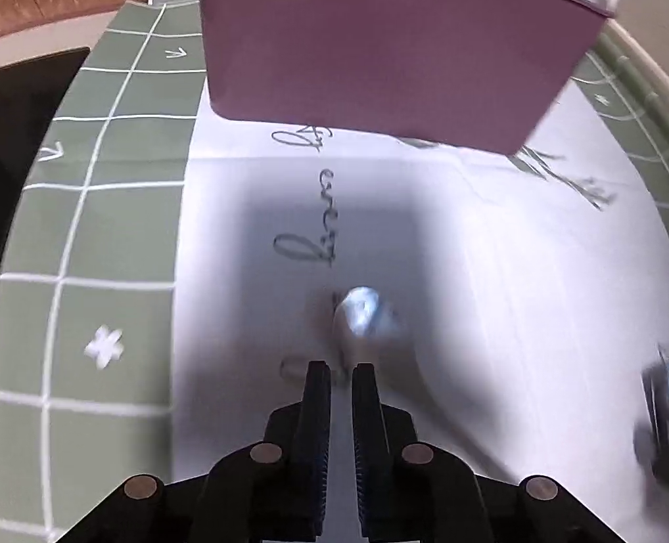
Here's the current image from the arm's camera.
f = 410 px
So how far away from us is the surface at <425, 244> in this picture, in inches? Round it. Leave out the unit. 7
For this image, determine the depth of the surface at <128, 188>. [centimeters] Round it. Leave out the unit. 16
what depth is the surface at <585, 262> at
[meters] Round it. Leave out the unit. 0.18
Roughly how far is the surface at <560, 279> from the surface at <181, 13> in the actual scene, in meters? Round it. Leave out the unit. 0.30
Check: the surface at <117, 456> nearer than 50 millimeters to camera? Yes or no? no
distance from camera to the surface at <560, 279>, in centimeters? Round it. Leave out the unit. 17
